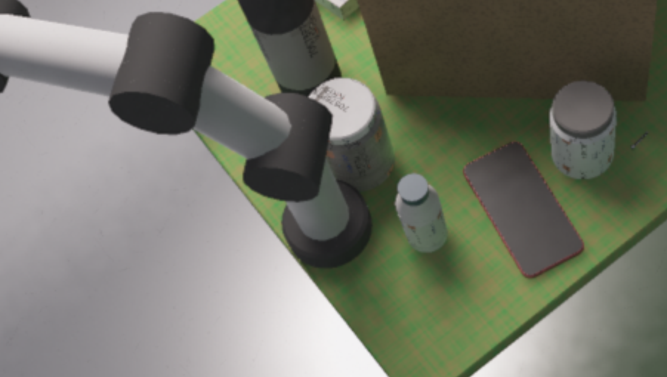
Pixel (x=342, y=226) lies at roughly 112.3 cm from the camera.
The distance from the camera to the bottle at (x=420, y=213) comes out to 105.9 cm.
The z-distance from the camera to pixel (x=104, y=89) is 93.2 cm.
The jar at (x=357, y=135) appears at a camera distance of 108.1 cm.
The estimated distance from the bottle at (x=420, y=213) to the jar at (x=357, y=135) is 10.4 cm.
